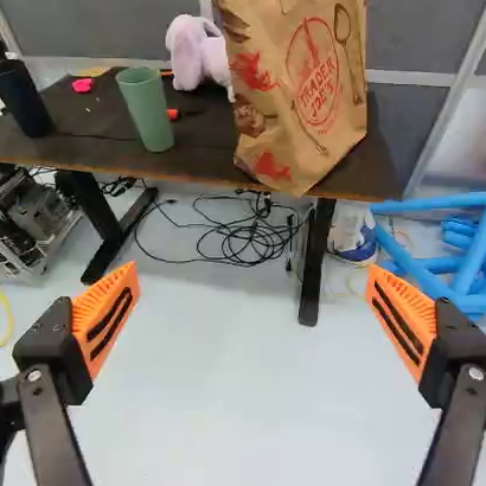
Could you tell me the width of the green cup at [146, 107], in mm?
82 millimetres

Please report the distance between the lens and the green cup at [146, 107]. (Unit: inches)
22.9 inches

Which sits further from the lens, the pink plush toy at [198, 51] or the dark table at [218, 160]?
the pink plush toy

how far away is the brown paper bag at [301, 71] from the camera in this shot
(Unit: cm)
49.9 centimetres

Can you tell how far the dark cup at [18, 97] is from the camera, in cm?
65.7 centimetres

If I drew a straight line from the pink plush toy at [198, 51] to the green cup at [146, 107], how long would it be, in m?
0.363 metres

